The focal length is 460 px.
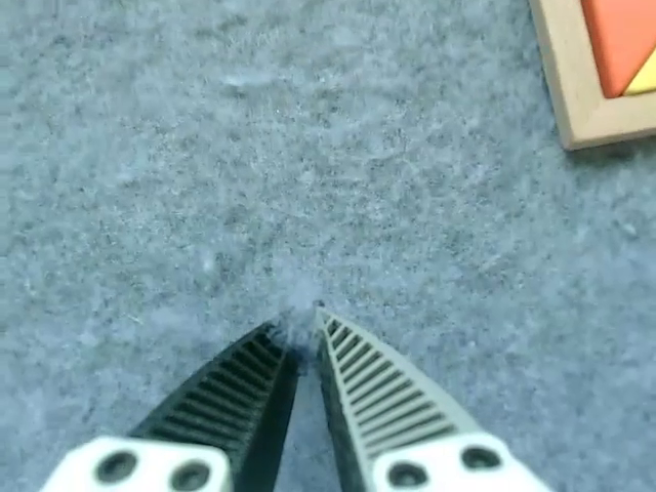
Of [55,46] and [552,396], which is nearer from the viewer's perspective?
[552,396]

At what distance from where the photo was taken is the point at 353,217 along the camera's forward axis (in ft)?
0.44

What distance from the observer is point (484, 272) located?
129mm

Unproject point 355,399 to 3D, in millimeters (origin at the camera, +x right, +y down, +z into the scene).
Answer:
(5, 30, 93)

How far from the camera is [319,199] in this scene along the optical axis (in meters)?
0.14

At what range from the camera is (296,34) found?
0.472ft

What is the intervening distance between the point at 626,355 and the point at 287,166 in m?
0.11

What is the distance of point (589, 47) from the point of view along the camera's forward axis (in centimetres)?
12.5

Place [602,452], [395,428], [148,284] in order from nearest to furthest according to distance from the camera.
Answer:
[395,428] < [602,452] < [148,284]

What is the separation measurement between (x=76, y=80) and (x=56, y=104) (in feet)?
0.03

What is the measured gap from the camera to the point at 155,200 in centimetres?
14.5

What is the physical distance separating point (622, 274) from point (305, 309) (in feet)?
0.28

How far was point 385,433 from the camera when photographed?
83 mm

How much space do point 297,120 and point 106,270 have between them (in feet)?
0.25

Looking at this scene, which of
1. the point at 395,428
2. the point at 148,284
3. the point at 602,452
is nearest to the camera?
the point at 395,428

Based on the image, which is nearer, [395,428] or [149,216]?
[395,428]

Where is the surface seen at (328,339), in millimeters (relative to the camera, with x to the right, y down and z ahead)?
(0, 23, 113)

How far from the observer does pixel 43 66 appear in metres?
0.16

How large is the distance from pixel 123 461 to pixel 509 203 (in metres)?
0.11

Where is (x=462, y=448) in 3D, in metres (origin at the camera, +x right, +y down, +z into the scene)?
(0.021, 0.032, 0.074)

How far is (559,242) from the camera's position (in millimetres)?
126

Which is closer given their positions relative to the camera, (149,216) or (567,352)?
(567,352)

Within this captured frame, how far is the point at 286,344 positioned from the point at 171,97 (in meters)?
0.09
